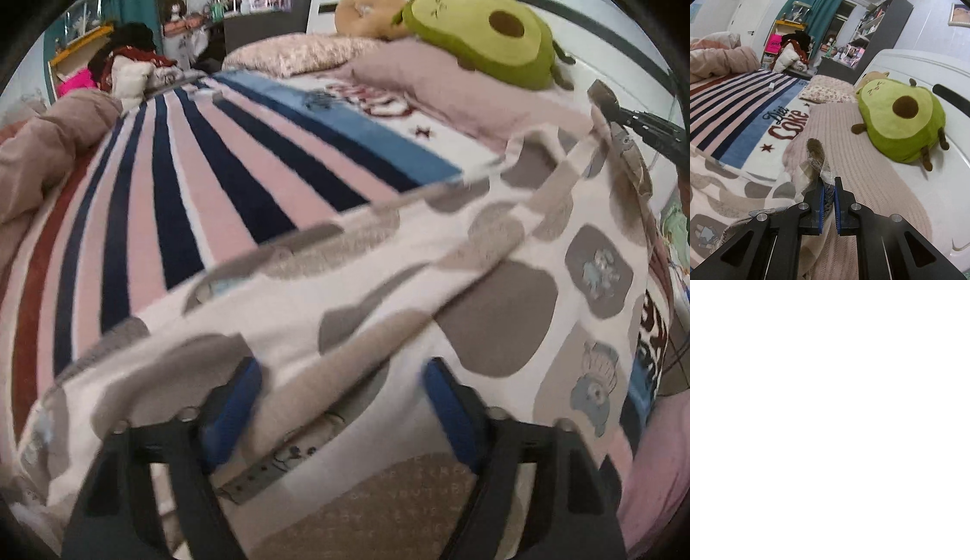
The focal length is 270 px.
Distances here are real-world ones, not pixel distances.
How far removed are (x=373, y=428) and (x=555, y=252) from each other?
0.206 m

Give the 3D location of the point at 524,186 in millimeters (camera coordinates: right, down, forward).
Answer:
(201, -115, 226)

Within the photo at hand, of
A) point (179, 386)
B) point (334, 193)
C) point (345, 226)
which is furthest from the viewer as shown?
point (334, 193)

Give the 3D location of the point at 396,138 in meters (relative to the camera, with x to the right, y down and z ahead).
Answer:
(0.066, -0.190, 0.286)

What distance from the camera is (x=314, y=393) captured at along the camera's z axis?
0.111 m

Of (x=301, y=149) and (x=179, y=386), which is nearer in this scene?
(x=179, y=386)

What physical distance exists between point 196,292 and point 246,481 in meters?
0.113

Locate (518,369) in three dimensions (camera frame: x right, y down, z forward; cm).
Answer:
(9.4, 4.3, 11.5)

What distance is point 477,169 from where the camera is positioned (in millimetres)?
254

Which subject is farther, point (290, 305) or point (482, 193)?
point (482, 193)

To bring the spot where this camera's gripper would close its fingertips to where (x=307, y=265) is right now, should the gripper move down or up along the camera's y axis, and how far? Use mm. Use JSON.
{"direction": "up", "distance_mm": 50}

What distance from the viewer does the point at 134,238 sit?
0.605ft

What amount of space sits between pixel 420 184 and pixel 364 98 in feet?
0.907

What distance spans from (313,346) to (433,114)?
15.31 inches

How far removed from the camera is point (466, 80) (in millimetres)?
306

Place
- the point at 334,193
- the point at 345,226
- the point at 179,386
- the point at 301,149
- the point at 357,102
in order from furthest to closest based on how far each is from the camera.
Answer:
the point at 357,102
the point at 301,149
the point at 334,193
the point at 345,226
the point at 179,386

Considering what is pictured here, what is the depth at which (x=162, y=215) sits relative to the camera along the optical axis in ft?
0.660

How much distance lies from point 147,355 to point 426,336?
0.161m

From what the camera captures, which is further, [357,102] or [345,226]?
[357,102]

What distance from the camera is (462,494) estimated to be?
0.285 ft

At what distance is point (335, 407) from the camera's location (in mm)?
115

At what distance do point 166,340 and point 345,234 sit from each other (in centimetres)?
13.4

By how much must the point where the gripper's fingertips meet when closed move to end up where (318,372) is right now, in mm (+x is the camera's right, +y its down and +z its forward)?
(-11, 3, -14)

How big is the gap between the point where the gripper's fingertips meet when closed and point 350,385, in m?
0.017

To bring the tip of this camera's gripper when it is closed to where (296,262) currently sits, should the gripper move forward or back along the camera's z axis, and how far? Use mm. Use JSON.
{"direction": "forward", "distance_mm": 32}

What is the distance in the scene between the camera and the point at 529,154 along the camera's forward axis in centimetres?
23.9

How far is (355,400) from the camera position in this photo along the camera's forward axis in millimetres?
117
